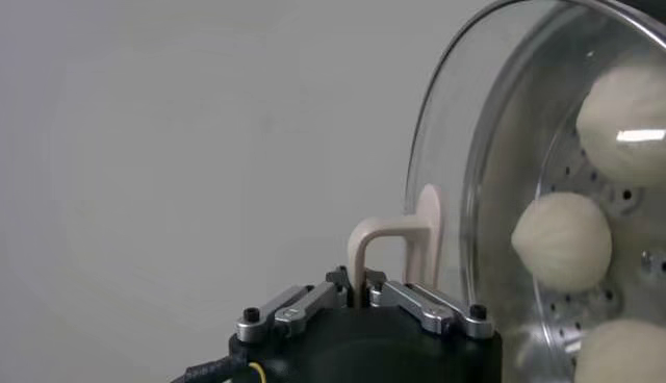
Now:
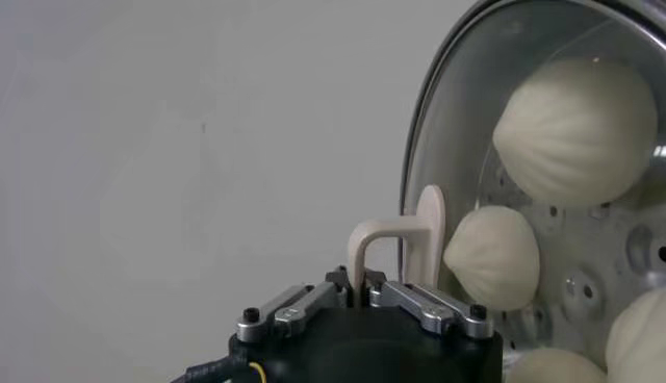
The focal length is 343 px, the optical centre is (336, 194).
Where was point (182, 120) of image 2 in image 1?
[244, 110]
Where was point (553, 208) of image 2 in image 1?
[626, 192]
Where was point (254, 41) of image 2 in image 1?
[316, 37]
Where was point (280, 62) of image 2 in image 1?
[339, 58]
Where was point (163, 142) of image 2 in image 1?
[226, 129]
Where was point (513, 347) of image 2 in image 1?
[578, 326]
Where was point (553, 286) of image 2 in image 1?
[625, 266]
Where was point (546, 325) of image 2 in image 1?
[618, 303]
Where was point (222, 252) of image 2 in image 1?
[274, 236]
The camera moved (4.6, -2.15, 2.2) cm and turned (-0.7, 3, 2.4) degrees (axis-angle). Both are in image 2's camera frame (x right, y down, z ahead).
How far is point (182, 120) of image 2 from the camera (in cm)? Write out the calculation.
Same point in image 1: (244, 110)
Lens distortion: small
Without the rotation = (244, 110) rotated by (0.7, -3, -2.4) degrees = (221, 109)
Parallax in x = 221 - 182 = 39 px
Pixels from centre = 221 - 336 = -115 px
Depth = (focal length × move right - pixels from centre × move ahead) / parallax = (343 × 4.6 - (-115) × 2.2) / 39 = (1577.8 - (-253)) / 39 = 1830.8 / 39 = 46.9 cm
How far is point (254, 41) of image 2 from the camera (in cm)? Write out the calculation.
Same point in image 1: (316, 37)
Lens distortion: small
Without the rotation = (316, 37) rotated by (0.7, -3, -2.4) degrees = (291, 32)
Parallax in x = 291 - 254 = 37 px
Pixels from centre = 291 - 336 = -45 px
Depth = (focal length × move right - pixels from centre × move ahead) / parallax = (343 × 4.6 - (-45) × 2.2) / 37 = (1577.8 - (-99)) / 37 = 1676.8 / 37 = 45.3 cm
